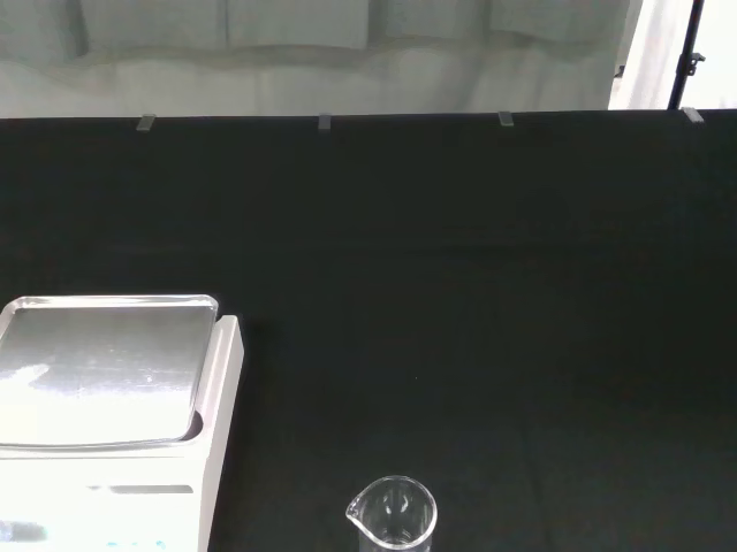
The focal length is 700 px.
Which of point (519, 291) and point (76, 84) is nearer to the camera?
point (519, 291)

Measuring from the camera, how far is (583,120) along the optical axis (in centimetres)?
103.8

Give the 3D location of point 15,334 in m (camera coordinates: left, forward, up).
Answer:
(0.295, 0.589, -0.047)

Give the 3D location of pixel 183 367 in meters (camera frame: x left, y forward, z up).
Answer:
(0.150, 0.564, -0.072)

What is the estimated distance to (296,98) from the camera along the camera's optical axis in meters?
1.368

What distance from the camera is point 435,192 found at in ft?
2.921

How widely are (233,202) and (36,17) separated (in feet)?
2.086

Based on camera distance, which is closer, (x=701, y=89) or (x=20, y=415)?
(x=20, y=415)

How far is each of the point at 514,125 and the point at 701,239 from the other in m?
0.322

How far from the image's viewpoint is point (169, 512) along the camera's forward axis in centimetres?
52.3

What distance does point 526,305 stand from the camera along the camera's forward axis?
73.2 centimetres

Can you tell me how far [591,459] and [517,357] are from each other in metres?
0.122

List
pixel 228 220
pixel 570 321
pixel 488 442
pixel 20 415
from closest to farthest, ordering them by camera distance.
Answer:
pixel 20 415
pixel 488 442
pixel 570 321
pixel 228 220

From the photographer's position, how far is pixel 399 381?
652mm

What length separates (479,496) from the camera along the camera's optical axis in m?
0.562

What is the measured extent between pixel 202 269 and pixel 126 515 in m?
0.307

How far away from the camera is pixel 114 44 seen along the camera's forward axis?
1270 millimetres

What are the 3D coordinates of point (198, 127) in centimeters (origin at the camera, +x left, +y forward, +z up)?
(24.8, 101.4, 21.6)

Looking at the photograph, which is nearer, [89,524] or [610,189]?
[89,524]

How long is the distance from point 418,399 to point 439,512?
112 mm

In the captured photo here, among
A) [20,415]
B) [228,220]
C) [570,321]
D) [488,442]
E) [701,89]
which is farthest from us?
[701,89]

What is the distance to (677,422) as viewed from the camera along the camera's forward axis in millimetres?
619

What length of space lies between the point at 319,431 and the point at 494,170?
0.474m
